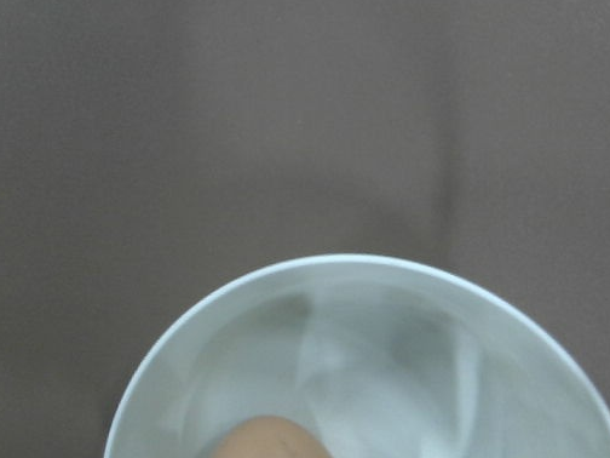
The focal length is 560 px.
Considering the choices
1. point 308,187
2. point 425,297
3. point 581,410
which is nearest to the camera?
point 581,410

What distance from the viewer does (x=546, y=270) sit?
17.0cm

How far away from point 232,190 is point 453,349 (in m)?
0.082

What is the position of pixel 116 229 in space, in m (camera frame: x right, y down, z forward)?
(-0.061, 0.000, 0.181)

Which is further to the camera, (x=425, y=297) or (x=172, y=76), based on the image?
(x=172, y=76)

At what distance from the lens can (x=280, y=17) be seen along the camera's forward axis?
0.176m

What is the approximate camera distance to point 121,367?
182 mm

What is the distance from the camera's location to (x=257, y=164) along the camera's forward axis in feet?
0.581

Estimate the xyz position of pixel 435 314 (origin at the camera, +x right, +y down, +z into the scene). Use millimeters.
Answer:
(37, 24, 165)

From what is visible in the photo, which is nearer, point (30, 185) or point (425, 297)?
point (425, 297)

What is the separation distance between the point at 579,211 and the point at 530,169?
0.018 m

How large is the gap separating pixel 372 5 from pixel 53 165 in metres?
0.115

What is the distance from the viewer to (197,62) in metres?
0.178

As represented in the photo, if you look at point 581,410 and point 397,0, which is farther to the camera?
point 397,0

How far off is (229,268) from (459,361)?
2.94 inches

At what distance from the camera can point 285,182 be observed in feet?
0.578

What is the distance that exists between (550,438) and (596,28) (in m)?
0.116

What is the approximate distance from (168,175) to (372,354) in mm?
85

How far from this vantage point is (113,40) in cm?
18.1

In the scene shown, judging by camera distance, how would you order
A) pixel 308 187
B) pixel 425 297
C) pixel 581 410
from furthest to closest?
pixel 308 187 → pixel 425 297 → pixel 581 410

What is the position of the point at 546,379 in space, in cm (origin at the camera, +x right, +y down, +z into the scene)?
(5.9, 3.7, 14.2)

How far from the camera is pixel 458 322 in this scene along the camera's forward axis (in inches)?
6.40

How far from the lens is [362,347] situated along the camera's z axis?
0.569 ft
